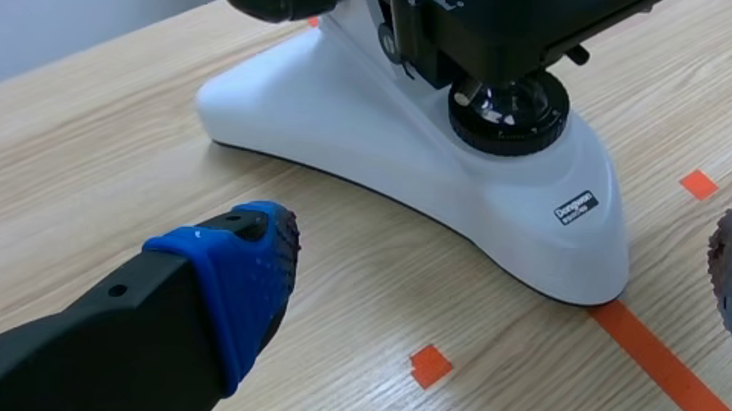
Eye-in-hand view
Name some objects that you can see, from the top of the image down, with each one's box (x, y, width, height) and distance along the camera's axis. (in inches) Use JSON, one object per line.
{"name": "orange tape square", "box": [680, 169, 38, 32], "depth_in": 15.5}
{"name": "orange tape square", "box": [410, 346, 43, 42], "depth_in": 12.7}

